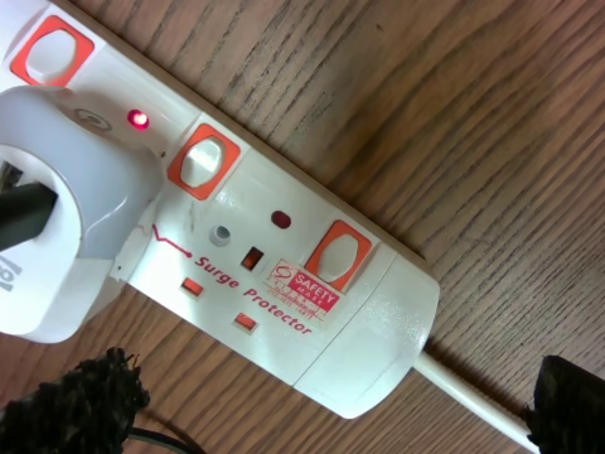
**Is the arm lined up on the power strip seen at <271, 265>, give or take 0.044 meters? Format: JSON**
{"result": true}

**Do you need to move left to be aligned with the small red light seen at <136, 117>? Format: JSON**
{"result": true}

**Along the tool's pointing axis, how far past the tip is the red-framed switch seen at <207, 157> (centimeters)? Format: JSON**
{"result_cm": 6}

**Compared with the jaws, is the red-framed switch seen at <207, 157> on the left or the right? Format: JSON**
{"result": "left"}

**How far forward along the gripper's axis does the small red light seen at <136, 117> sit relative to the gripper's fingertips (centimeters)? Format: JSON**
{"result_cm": 6}

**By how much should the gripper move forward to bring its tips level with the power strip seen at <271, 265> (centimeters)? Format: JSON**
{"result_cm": 5}

